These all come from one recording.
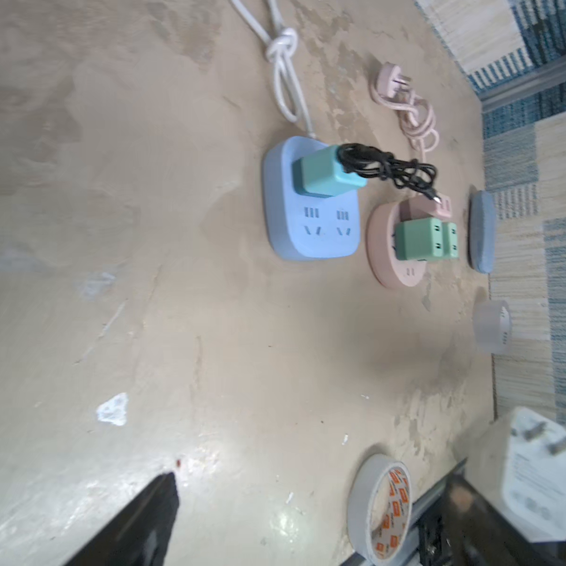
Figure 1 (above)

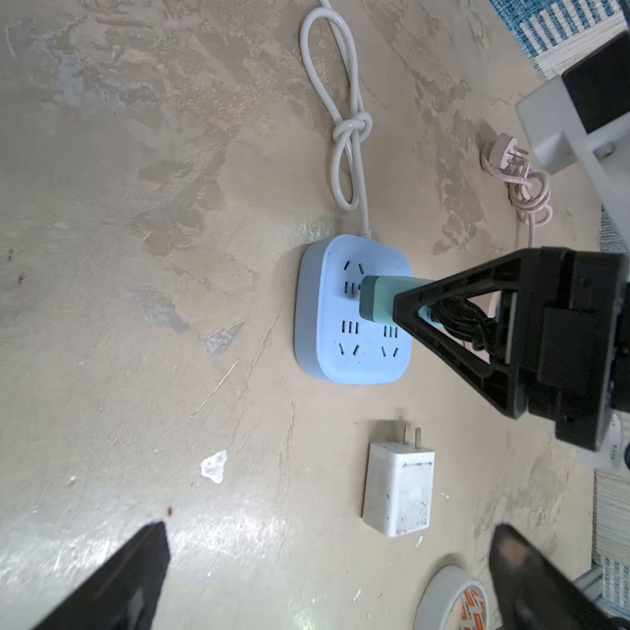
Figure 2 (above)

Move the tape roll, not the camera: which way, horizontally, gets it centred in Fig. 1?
left
